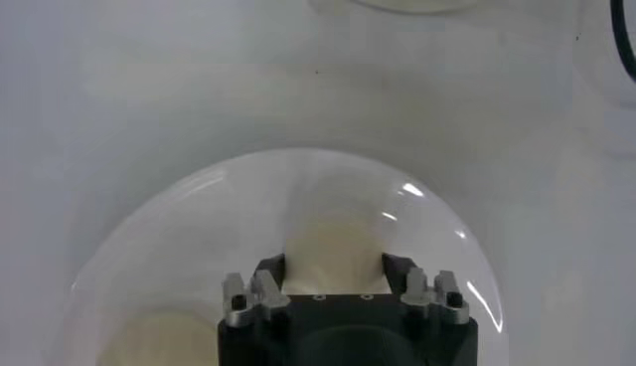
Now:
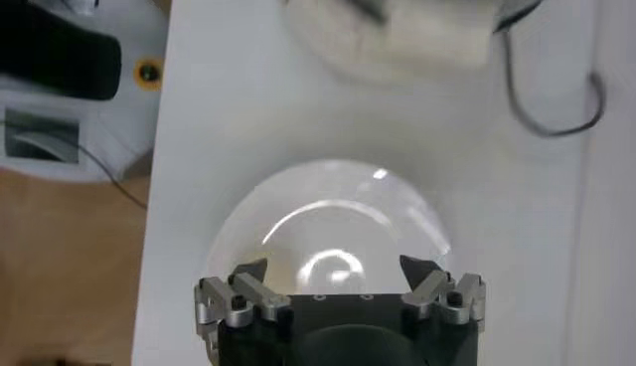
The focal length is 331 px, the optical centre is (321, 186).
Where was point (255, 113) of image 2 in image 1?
[165, 61]
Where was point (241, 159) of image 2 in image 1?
[138, 143]
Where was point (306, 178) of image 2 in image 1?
[254, 180]
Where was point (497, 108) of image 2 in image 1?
[570, 71]
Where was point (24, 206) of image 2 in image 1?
out of view
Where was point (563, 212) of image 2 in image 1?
out of view
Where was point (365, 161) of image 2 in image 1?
[360, 151]
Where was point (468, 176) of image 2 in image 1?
[522, 177]
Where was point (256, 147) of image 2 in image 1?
[167, 122]
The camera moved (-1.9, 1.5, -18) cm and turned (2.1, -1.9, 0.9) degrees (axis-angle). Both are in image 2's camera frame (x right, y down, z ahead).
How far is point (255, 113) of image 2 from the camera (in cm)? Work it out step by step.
Match in image 1: (165, 61)
Lens distortion: small
Without the rotation = (165, 61) rotated by (-2.1, 1.9, -0.9) degrees = (178, 79)
Disparity in x = 178 − 255 = -77 px
Pixels from centre = 178 − 321 = -143 px
Depth = (focal length × move right − pixels from centre × move ahead) / disparity = (331 × (-1.9) − (-143) × (-18)) / (-77) = (-628.9 − 2574) / (-77) = -3202.9 / (-77) = 41.6 cm
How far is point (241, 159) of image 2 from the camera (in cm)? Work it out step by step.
Match in image 1: (138, 143)
Lens distortion: small
Without the rotation = (138, 143) rotated by (-2.1, 1.9, -0.9) degrees = (152, 159)
Disparity in x = 152 − 241 = -89 px
Pixels from centre = 152 − 321 = -169 px
Depth = (focal length × move right − pixels from centre × move ahead) / disparity = (331 × (-1.9) − (-169) × (-18)) / (-89) = (-628.9 − 3042) / (-89) = -3670.9 / (-89) = 41.2 cm
